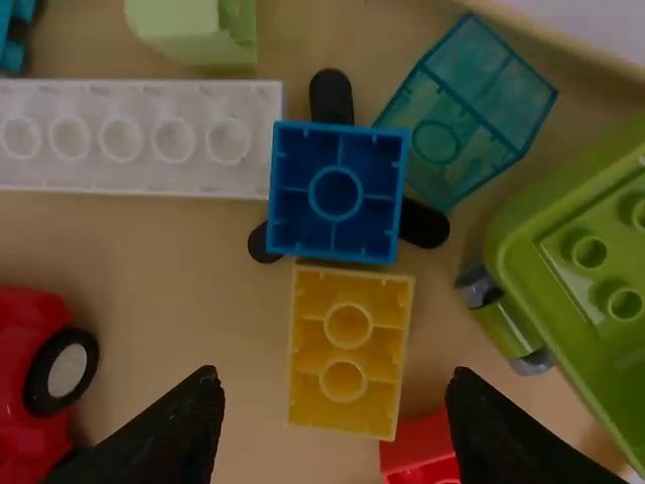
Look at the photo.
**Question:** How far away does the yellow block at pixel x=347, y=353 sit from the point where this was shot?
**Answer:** 0.112 m.

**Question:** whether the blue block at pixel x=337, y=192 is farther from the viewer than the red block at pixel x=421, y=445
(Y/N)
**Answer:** N.

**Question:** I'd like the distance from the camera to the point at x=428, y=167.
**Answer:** 0.105 m.

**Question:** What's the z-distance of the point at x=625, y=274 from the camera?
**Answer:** 0.086 m.

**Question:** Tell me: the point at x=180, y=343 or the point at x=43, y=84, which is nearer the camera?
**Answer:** The point at x=43, y=84.

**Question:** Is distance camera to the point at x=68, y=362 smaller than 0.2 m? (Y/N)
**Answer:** Y.

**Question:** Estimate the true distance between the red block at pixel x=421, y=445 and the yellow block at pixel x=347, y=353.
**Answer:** 0.038 m.

